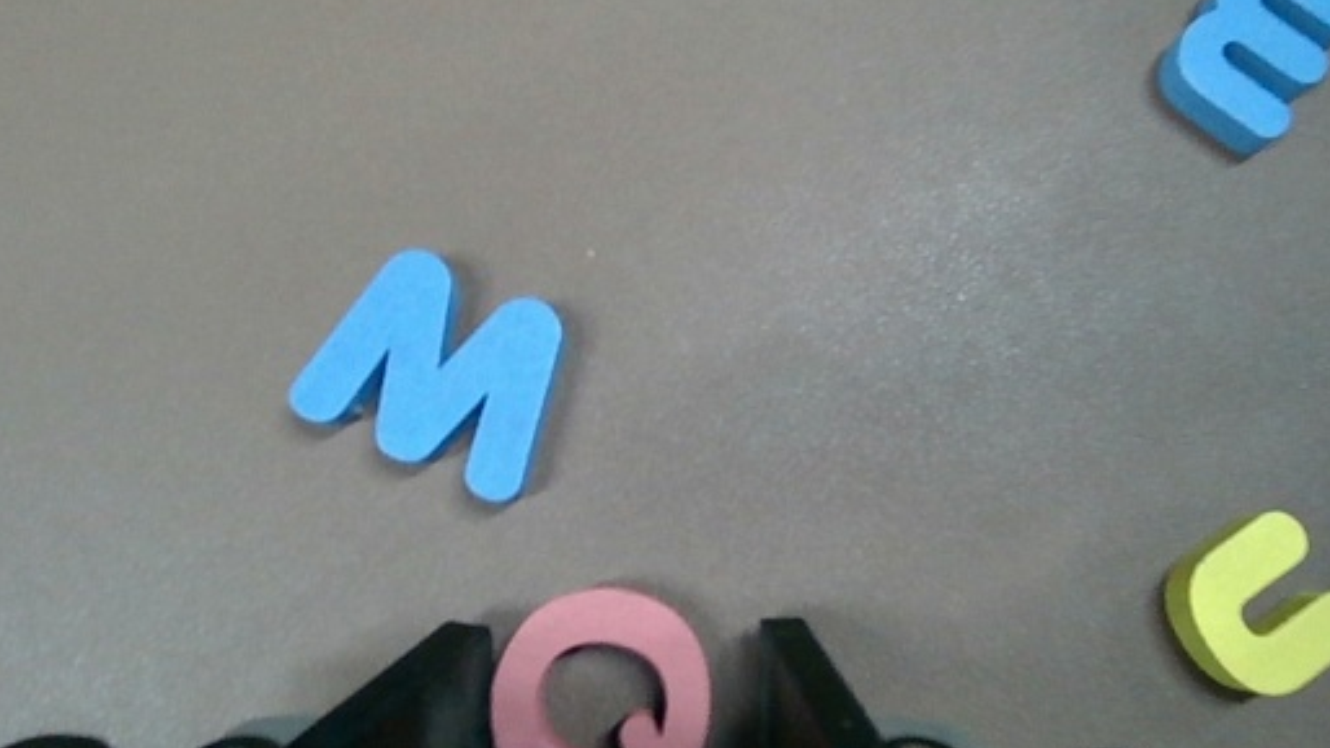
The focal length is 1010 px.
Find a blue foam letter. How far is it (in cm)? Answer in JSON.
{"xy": [386, 350], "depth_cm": 15.6}
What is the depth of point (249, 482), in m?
0.156
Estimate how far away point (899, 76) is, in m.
0.180
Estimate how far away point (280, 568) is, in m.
0.153
